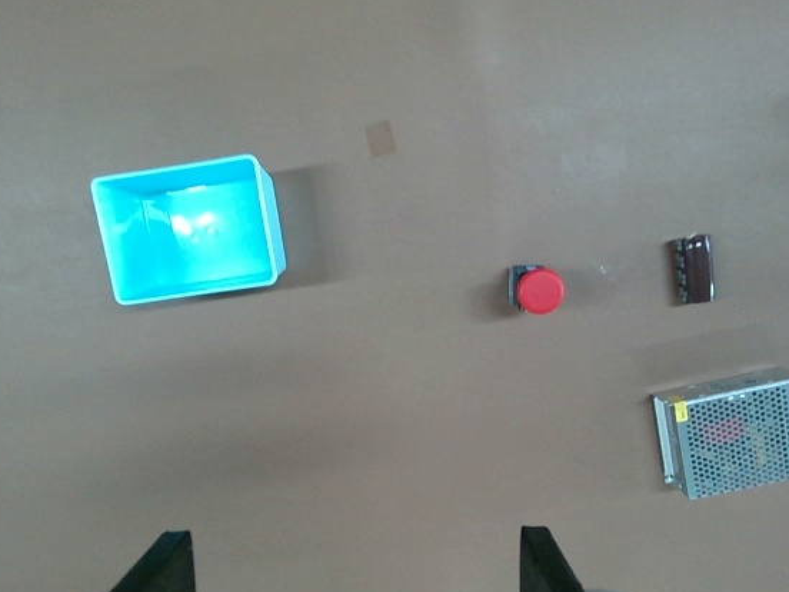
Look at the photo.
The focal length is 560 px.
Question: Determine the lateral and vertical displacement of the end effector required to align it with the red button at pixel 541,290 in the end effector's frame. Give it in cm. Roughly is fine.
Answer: 13 cm right / 7 cm up

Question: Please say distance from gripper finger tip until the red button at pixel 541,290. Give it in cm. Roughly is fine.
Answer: 33 cm

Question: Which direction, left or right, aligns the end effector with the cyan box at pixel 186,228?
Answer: left

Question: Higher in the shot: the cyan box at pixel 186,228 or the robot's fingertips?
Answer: the cyan box at pixel 186,228

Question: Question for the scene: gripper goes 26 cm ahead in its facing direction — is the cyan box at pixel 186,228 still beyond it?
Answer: yes

